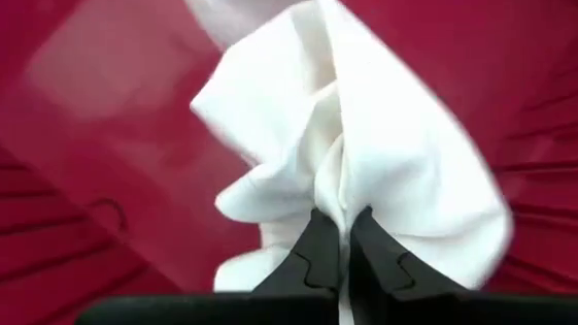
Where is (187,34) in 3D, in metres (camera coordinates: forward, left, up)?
(0.325, 0.097, 0.122)

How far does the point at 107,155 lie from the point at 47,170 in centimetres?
5.6

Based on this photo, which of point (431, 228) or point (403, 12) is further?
point (403, 12)

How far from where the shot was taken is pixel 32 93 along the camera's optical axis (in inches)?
12.78

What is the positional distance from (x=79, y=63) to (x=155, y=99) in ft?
0.264

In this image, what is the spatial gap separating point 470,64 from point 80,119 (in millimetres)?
369

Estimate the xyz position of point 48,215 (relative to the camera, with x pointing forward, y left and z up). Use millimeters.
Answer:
(280, 196, -43)

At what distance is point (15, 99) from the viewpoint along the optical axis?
0.325 meters

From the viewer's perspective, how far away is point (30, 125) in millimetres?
322

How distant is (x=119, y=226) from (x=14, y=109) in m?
0.148

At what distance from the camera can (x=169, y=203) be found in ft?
1.024

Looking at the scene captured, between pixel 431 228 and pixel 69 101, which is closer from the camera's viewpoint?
pixel 431 228

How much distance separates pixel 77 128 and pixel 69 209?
0.251 ft

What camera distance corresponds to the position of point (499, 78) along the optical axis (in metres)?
0.300

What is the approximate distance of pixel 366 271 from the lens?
71 mm

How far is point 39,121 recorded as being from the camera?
0.323 m

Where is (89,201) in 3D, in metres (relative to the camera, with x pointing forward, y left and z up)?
(0.314, 0.184, -0.036)

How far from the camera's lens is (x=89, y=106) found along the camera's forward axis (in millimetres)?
322

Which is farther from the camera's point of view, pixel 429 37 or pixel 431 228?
pixel 429 37

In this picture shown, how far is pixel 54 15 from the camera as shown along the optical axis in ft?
1.065

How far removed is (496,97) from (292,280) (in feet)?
1.034
